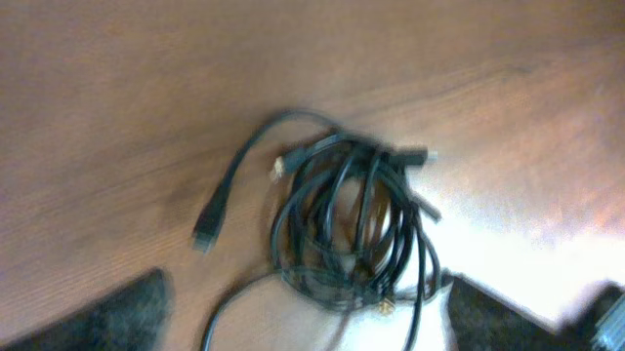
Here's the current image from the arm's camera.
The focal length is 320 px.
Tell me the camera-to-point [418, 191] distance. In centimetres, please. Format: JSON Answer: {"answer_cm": 30.1}
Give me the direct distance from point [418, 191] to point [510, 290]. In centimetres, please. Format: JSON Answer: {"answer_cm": 17.0}
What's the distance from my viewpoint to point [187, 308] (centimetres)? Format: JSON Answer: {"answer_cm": 21.3}
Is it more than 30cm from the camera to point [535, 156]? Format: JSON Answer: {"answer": true}
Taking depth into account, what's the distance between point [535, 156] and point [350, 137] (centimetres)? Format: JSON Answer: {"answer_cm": 26.4}
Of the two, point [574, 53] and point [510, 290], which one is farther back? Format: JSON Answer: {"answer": "point [574, 53]"}
